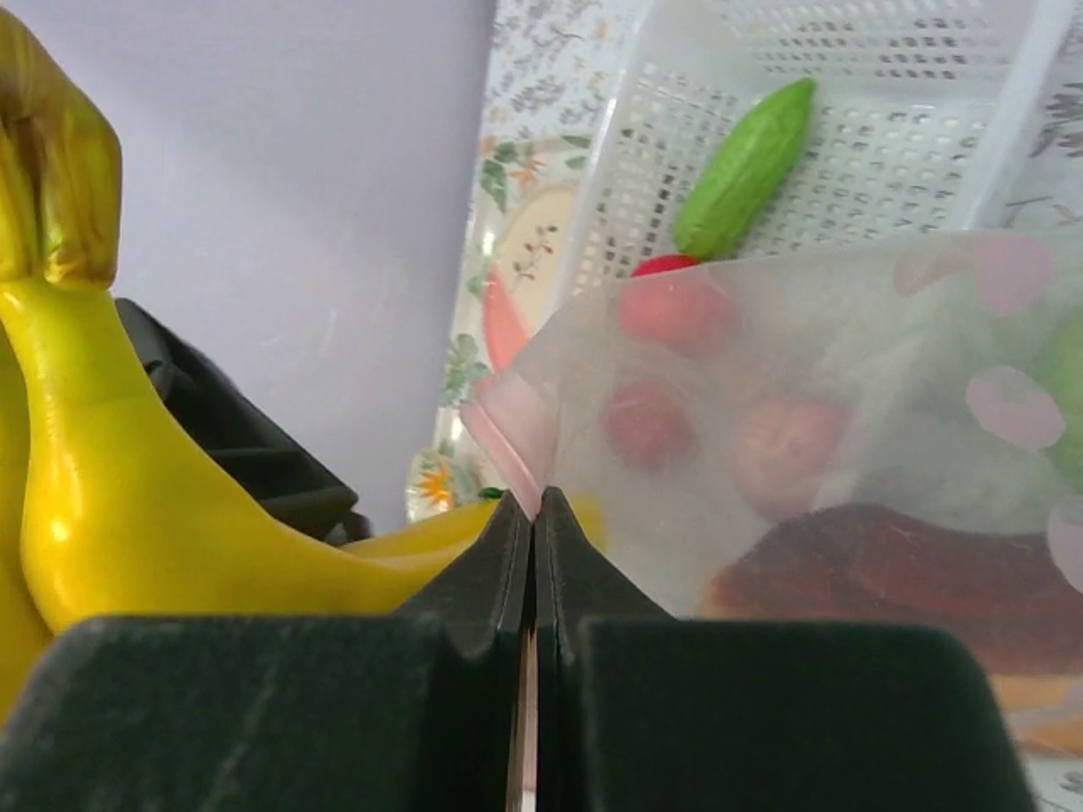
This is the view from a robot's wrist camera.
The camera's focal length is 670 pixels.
Q: in camera coordinates (x right, y forward, z up), what is the position of the red apple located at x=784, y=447? use inches.
A: (4.3, 11.8, -0.6)
Q: quick one: x, y, z of the green cucumber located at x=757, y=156 from the camera in inches? axes x right, y forward, z up.
A: (5.3, 16.4, 6.4)
